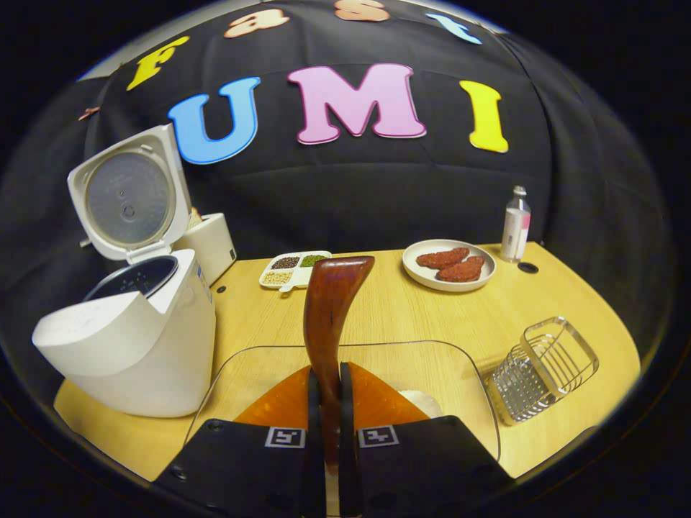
[request] Which has the larger depth value, the wooden spoon at [331, 309] or the spot at pixel [340, 162]?
[reply] spot at pixel [340, 162]
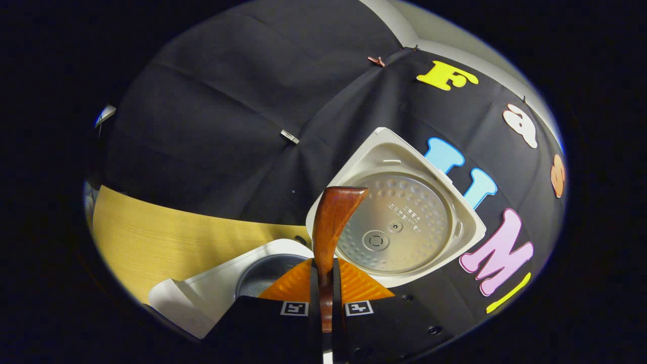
[request] Which has the larger depth value, the spot at pixel [383, 174] or the wooden spoon at [331, 217]?
[reply] spot at pixel [383, 174]
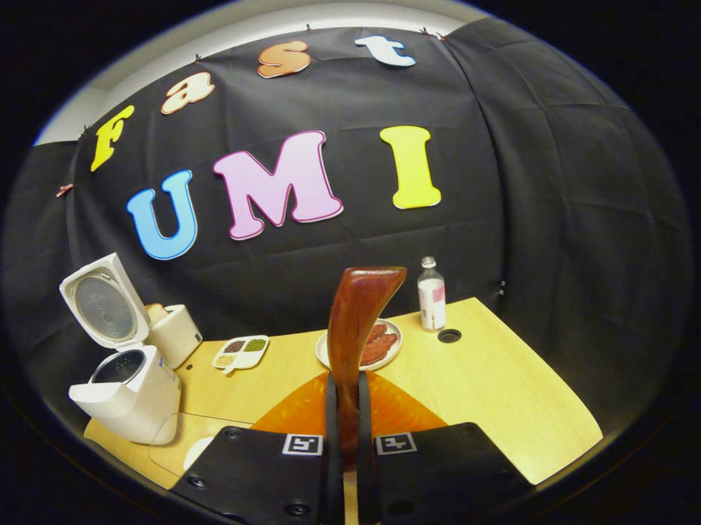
[request] Which has the larger depth value, the white box at [180, 335] or the small bottle at [432, 295]?
[reply] white box
